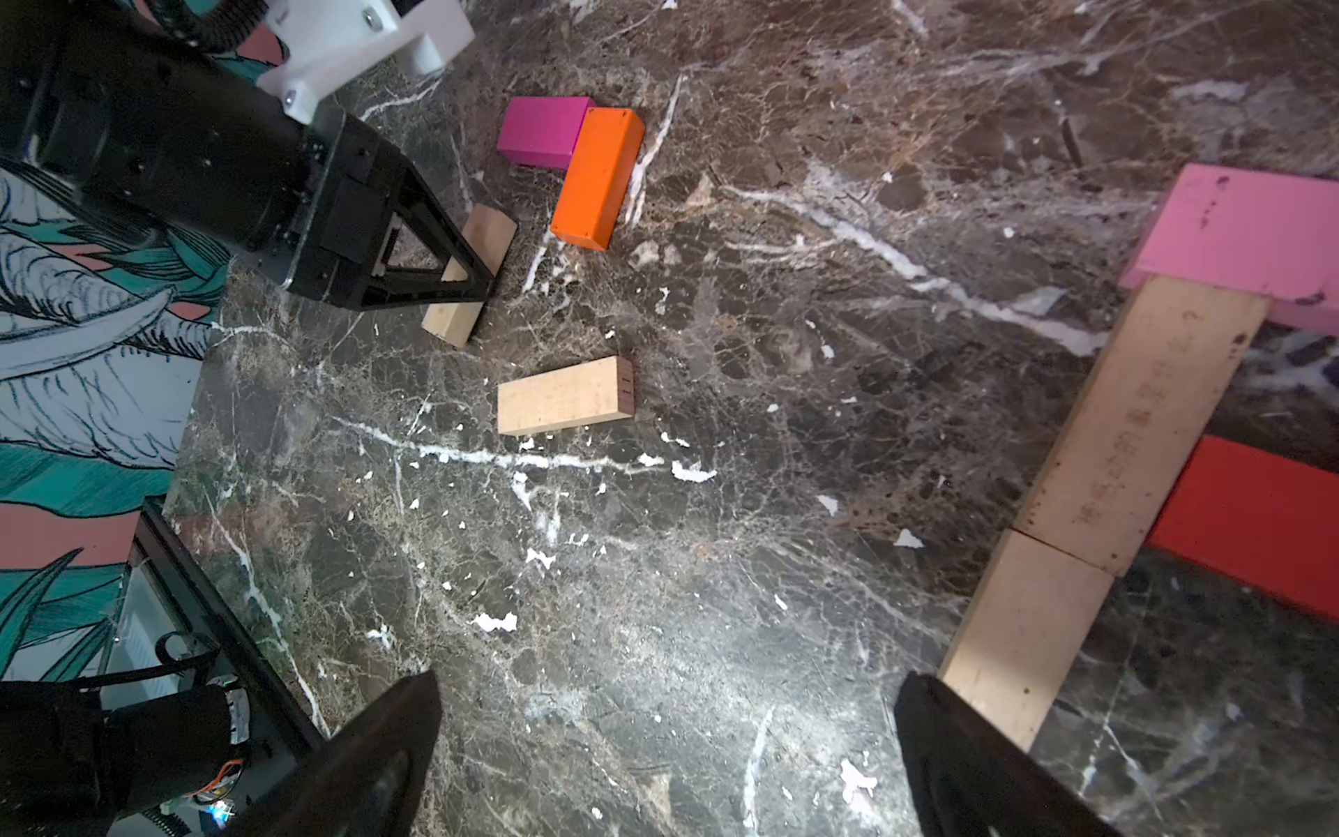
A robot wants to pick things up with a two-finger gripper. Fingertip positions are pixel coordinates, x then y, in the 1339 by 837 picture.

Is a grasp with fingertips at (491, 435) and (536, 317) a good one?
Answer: No

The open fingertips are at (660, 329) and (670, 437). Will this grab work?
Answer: No

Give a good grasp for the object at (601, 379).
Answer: [[568, 354], [570, 451]]

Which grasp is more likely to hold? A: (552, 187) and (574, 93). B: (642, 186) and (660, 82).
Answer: A

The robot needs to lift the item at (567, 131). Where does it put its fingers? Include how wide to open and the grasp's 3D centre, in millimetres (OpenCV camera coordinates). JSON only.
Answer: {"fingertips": [[547, 243], [606, 89]], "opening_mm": 80, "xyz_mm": [-46, -132, 252]}

